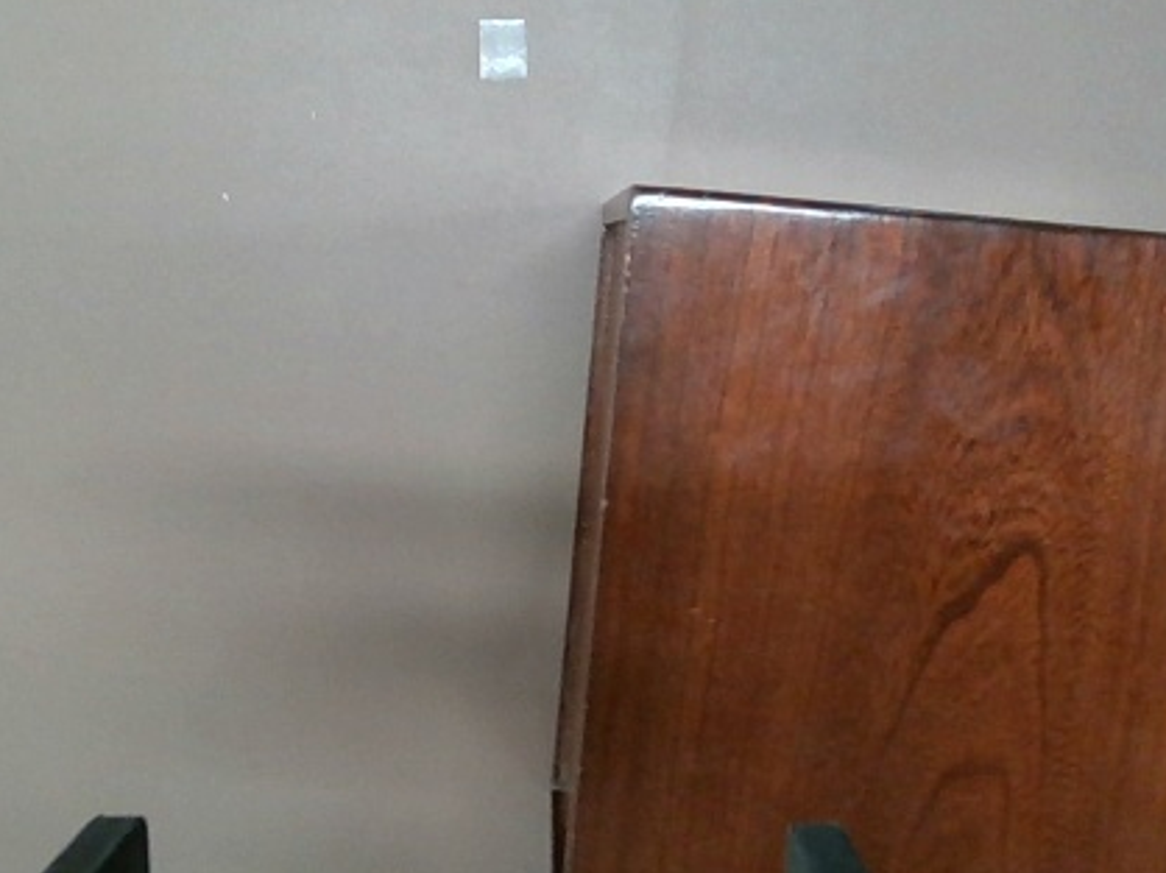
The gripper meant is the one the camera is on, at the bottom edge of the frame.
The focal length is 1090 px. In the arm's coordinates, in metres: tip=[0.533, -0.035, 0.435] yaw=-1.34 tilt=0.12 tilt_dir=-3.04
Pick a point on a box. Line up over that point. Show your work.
Box: pixel (949, 631)
Going straight down, the gripper lands at: (529, 392)
Gap right in the image: about 0.160 m
Gap up in the image: about -0.059 m
Image right, in the arm's axes = (cos(yaw), sin(yaw)) = (cos(-1.34), sin(-1.34)) = (0.229, -0.973)
Image up, in the arm's axes = (-sin(yaw), cos(yaw)) = (0.973, 0.229)
Move = gap right * image right + gap up * image up = 0.160 * (0.229, -0.973) + (-0.059) * (0.973, 0.229) = (-0.021, -0.169) m
Goal = tip + move = (0.533, -0.035) + (-0.021, -0.169) = (0.512, -0.204) m
Distance to move = sqrt((-0.021)^2 + (-0.169)^2) = 0.170 m
Lined up to begin with (within 0.02 m)? 0.170 >= 0.02, so no
